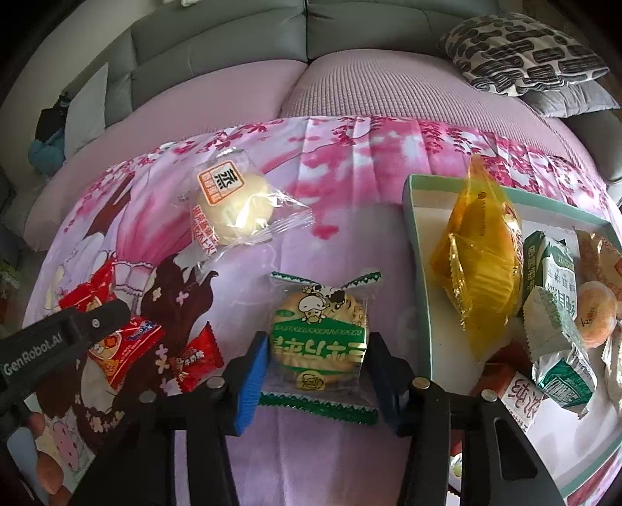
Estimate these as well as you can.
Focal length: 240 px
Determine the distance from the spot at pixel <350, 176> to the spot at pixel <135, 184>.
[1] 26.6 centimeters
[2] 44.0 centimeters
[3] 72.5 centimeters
1
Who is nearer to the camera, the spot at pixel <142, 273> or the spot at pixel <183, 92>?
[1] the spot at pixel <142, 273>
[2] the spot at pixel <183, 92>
1
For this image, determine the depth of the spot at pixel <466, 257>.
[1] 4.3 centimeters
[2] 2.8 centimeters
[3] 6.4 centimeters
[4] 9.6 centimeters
4
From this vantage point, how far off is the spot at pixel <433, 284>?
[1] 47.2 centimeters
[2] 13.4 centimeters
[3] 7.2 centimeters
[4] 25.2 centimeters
2
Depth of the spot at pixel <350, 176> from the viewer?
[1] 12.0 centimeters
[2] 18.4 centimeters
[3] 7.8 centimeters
2
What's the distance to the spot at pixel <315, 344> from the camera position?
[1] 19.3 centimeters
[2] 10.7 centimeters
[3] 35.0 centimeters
2
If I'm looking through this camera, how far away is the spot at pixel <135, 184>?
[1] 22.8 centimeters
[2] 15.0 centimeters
1
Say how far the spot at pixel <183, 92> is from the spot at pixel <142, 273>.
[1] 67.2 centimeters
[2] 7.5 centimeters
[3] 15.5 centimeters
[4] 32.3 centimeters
1
